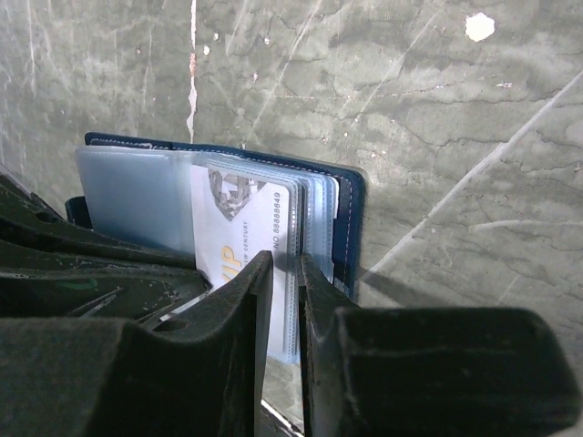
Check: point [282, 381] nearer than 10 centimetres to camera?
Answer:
no
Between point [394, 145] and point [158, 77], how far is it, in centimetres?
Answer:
approx. 13.3 centimetres
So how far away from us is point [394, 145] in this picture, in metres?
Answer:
approx. 0.121 metres
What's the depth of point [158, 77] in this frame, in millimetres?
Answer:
approx. 185 millimetres
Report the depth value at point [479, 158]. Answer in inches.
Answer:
approx. 4.2 inches
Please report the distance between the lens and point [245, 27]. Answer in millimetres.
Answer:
approx. 142 millimetres
